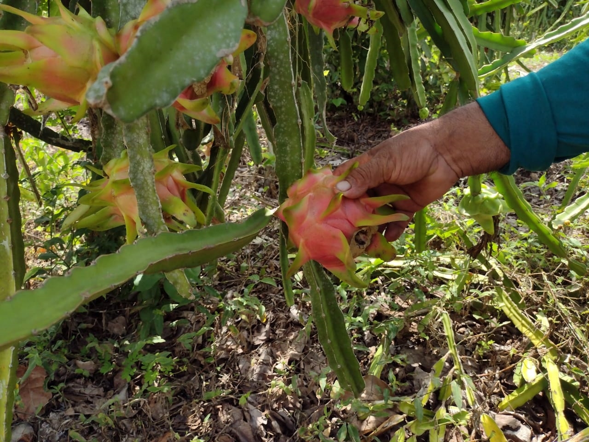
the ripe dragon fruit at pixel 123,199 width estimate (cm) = 8.6
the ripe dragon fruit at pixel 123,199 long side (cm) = 14.5
